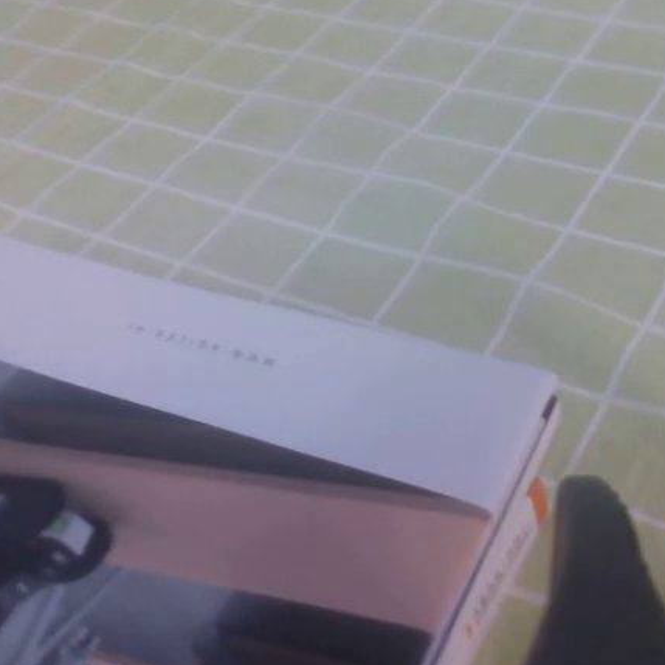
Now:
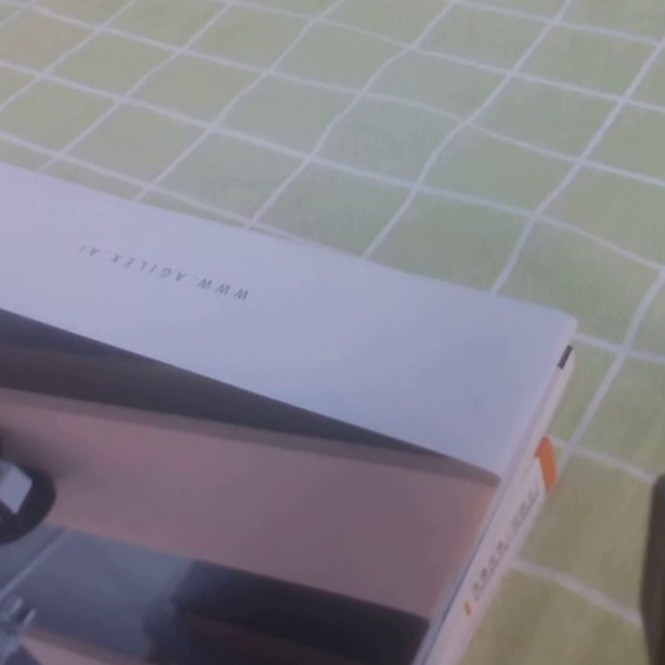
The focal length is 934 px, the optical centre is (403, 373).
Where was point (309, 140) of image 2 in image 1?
[322, 217]
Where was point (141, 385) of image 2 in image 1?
[183, 442]
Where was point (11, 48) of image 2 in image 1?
[52, 140]
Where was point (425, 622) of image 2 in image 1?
[428, 636]
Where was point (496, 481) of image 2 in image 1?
[488, 516]
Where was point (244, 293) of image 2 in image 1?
[270, 361]
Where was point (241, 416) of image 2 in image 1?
[268, 466]
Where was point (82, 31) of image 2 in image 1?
[116, 123]
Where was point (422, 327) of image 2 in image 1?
[422, 387]
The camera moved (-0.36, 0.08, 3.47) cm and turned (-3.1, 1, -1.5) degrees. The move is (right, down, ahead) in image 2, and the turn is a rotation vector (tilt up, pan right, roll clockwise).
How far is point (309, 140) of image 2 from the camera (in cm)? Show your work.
Match in image 1: (322, 217)
Lens distortion: small
Corrected for the turn = (322, 217) rotated by (3.1, -1, 1.5) degrees = (309, 162)
Parallax in y = 162 - 140 = 22 px
Pixels from centre = 162 - 373 = -211 px
Depth = (focal length · move down - pixels from centre · move ahead) / parallax = (934 · 0.08 - (-211) · 3.47) / 22 = (74.72 - (-732.17)) / 22 = 806.89 / 22 = 36.7 cm
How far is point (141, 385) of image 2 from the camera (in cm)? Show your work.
Match in image 1: (183, 442)
Lens distortion: small
Corrected for the turn = (183, 442) rotated by (3.1, -1, 1.5) degrees = (165, 386)
Parallax in x = 165 - 141 = 24 px
Pixels from centre = 165 - 403 = -238 px
Depth = (focal length · move right - pixels from centre · move ahead) / parallax = (934 · (-0.36) - (-238) · 3.47) / 24 = (-336.24 - (-825.86)) / 24 = 489.62 / 24 = 20.4 cm
